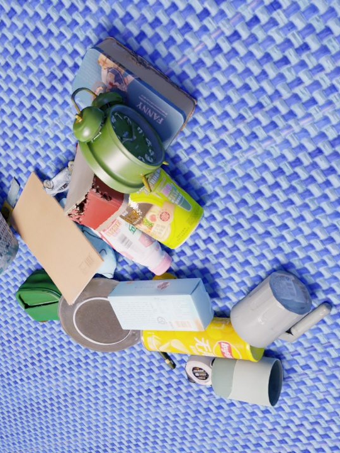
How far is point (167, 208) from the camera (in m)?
0.831
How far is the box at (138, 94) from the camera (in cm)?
82.4
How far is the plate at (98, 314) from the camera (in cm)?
110.2
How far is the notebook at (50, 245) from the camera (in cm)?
105.1
